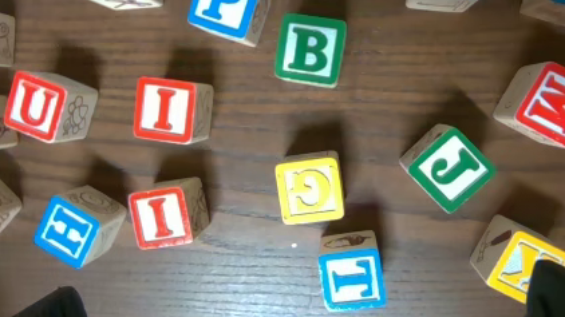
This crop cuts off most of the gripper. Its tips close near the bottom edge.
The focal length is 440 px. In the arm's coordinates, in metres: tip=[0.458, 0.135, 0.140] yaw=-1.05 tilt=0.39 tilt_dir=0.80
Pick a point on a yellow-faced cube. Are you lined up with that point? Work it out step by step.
Yellow-faced cube: pixel (307, 173)
Spot straight below the gripper: (321, 212)
Gap right in the image ~ -0.007 m
Gap up in the image ~ 0.019 m
Image right, in the arm's axes = (cos(yaw), sin(yaw)) = (cos(-1.05), sin(-1.05)) = (0.498, -0.867)
Image up, in the arm's axes = (-sin(yaw), cos(yaw)) = (0.867, 0.498)
Move = gap right * image right + gap up * image up = -0.007 * (0.498, -0.867) + 0.019 * (0.867, 0.498) = (0.013, 0.016) m
Goal = tip + move = (0.458, 0.135) + (0.013, 0.016) = (0.471, 0.151) m
Length of the move = sqrt(0.013**2 + 0.016**2) = 0.021 m
Lined up (within 0.02 m)? 0.021 >= 0.02, so no
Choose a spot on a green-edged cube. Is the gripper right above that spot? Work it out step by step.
Green-edged cube: pixel (311, 50)
Spot straight below the gripper: (321, 212)
Gap right in the image ~ -0.005 m
Gap up in the image ~ 0.076 m
Image right, in the arm's axes = (cos(yaw), sin(yaw)) = (cos(-1.05), sin(-1.05)) = (0.498, -0.867)
Image up, in the arm's axes = (-sin(yaw), cos(yaw)) = (0.867, 0.498)
Move = gap right * image right + gap up * image up = -0.005 * (0.498, -0.867) + 0.076 * (0.867, 0.498) = (0.063, 0.042) m
Goal = tip + move = (0.458, 0.135) + (0.063, 0.042) = (0.521, 0.177) m
Length of the move = sqrt(0.063**2 + 0.042**2) = 0.076 m
Lined up (within 0.02 m)? 0.076 >= 0.02, so no
